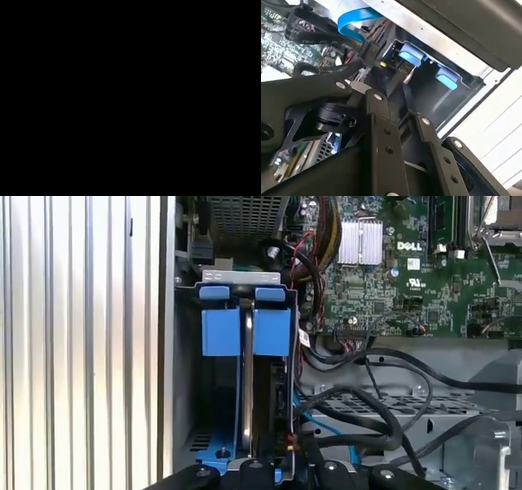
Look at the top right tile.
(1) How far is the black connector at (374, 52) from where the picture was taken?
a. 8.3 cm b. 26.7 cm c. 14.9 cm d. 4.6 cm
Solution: c
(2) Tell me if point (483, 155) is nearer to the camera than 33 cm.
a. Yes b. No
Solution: b
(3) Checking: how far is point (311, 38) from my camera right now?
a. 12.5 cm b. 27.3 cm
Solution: a
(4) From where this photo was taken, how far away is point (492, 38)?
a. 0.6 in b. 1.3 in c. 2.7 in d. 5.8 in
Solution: d
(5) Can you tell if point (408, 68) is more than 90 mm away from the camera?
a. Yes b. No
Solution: a
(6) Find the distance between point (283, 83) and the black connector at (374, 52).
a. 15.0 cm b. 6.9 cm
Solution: b
